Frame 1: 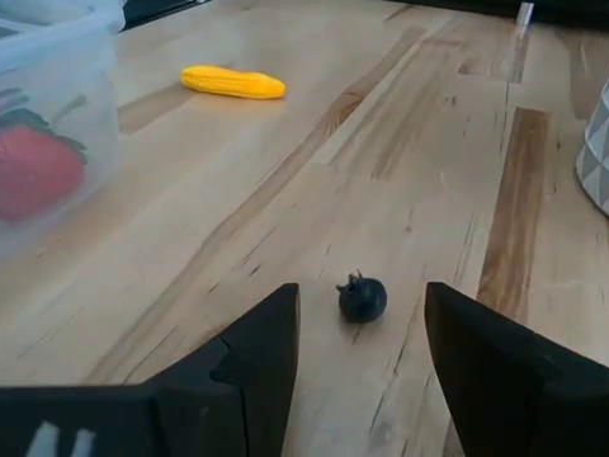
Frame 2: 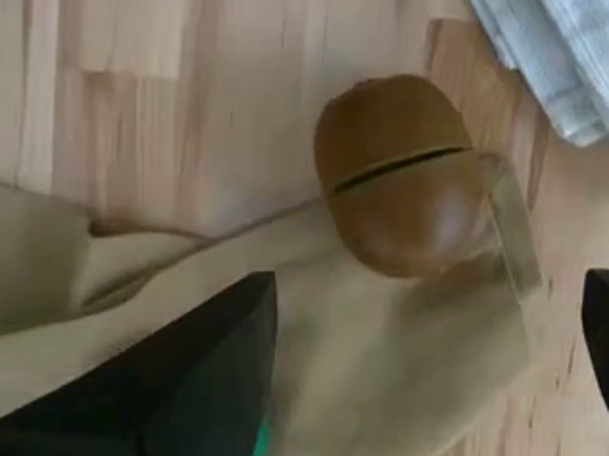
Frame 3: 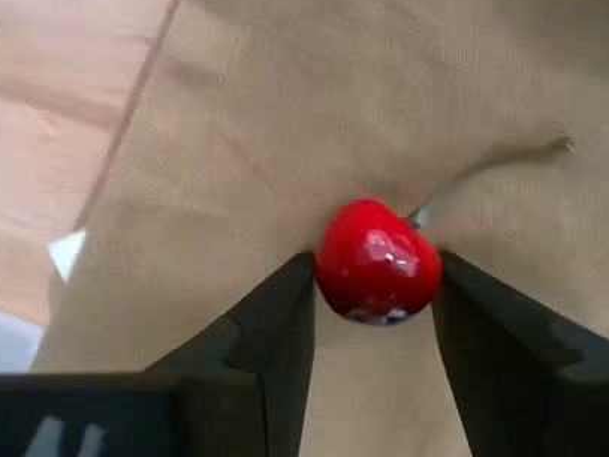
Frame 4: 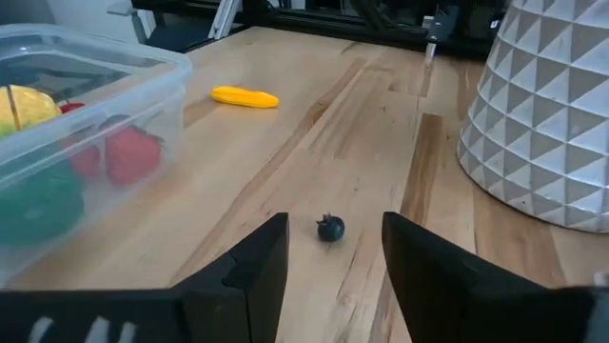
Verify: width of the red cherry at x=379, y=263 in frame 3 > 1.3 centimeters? Yes
